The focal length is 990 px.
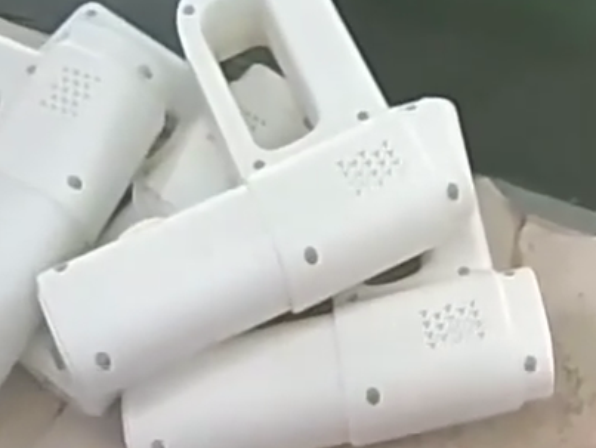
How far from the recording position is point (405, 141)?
0.475 meters

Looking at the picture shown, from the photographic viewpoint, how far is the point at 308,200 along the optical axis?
460mm

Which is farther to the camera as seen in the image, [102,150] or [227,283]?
[102,150]

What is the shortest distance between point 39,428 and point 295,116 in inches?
8.67

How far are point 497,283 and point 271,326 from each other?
0.113 metres

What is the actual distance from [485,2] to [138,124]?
1.432 feet

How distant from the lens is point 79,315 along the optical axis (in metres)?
0.439

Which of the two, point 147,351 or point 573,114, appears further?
point 573,114

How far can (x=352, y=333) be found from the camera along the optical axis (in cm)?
47.3

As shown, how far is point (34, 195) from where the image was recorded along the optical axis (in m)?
0.487

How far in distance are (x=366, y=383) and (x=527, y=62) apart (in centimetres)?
49.4

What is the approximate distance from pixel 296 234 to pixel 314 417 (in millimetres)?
90

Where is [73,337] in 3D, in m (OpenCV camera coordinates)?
(-0.099, 0.051, 0.440)

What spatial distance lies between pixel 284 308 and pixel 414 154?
9.7 centimetres

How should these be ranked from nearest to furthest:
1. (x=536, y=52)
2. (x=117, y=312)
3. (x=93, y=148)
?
1. (x=117, y=312)
2. (x=93, y=148)
3. (x=536, y=52)

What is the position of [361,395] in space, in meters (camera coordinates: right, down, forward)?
(0.030, 0.081, 0.463)

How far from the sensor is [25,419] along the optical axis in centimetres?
53.4

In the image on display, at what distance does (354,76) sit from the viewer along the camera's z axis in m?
0.513

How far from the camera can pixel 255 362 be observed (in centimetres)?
46.4

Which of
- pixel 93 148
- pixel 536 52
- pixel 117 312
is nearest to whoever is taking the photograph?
pixel 117 312

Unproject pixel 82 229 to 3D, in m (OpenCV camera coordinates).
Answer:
(-0.108, 0.003, 0.500)

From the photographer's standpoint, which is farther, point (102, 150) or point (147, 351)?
point (102, 150)

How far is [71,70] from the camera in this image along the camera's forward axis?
519 mm
